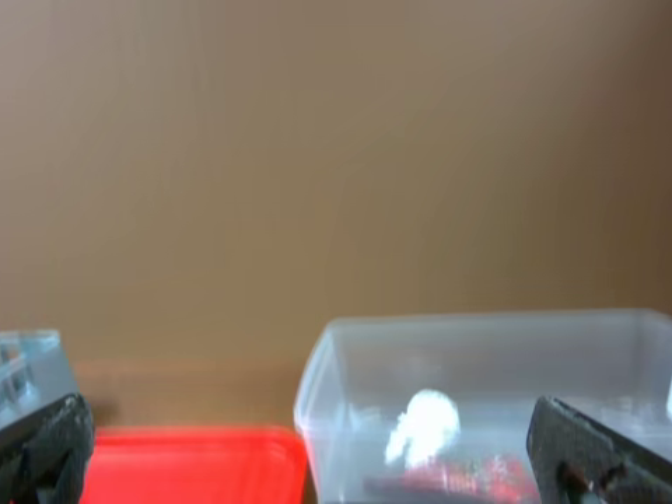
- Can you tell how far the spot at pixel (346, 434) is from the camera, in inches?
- 12in
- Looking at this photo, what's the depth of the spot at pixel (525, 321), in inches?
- 18in
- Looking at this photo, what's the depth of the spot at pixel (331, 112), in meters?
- 0.58m
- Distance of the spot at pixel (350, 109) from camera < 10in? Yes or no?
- no
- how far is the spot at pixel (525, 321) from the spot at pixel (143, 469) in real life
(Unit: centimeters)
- 40cm
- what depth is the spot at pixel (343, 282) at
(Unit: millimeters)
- 632mm
